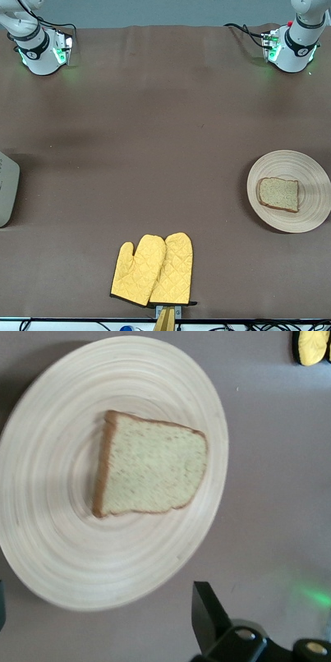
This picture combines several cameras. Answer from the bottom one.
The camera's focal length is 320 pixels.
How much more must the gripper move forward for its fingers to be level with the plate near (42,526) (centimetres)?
Looks like 16.1 centimetres.
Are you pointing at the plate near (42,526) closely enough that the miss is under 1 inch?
no
